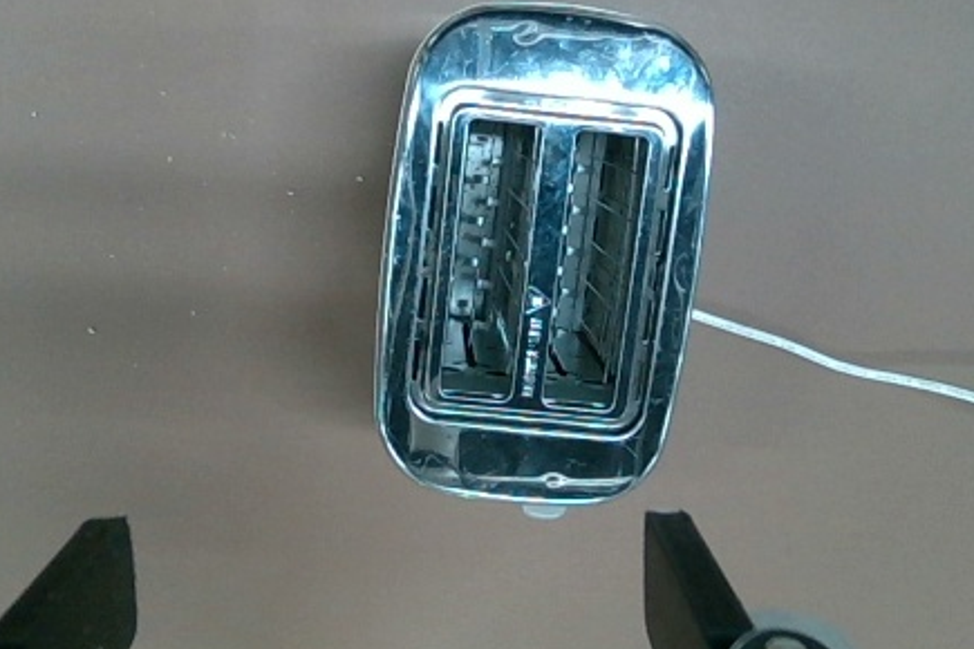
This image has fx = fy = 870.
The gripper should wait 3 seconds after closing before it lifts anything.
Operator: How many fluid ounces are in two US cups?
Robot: There are 16 US fluid ounces in two US cups.
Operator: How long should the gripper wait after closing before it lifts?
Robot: It should wait 3 seconds.
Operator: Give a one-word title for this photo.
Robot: Toaster
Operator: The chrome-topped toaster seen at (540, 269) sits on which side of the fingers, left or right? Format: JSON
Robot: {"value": "right"}
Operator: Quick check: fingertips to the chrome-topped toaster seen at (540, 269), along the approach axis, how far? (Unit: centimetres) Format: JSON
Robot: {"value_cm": 26.4}
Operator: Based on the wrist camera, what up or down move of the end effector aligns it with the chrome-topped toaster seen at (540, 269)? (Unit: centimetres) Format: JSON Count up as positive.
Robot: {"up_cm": 0.2}
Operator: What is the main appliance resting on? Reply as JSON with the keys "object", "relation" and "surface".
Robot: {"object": "toaster", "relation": "on", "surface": "plain brownish-grey surface"}
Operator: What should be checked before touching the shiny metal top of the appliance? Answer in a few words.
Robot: That it is cool and unplugged
